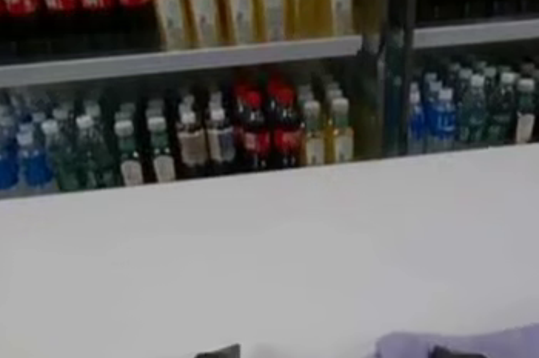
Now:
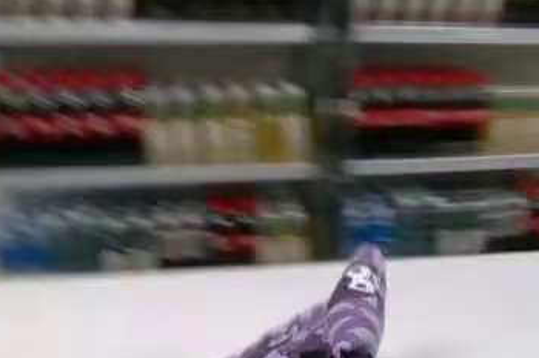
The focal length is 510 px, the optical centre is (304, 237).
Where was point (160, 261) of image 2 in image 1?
[175, 169]
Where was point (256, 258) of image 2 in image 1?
[293, 160]
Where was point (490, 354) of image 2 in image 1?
out of view
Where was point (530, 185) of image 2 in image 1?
out of view
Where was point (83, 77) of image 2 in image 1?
out of view
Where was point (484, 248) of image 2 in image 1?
out of view
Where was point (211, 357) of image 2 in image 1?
[347, 324]
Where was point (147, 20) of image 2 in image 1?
out of view
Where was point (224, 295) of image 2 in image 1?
[326, 208]
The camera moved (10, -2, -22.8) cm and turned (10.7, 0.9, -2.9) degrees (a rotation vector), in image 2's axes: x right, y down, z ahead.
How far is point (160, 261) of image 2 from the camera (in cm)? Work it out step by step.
Match in image 1: (175, 169)
Lens distortion: small
With the camera's turn undone = (175, 169) rotated by (-10.7, -0.9, 2.9) degrees = (169, 258)
Parallax in x = 169 - 160 = 9 px, too small to triangulate
Depth by eye ≈ 142.2 cm
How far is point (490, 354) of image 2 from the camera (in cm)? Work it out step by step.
Match in image 1: out of view, so can't triangulate
Depth by eye ≈ 47.8 cm
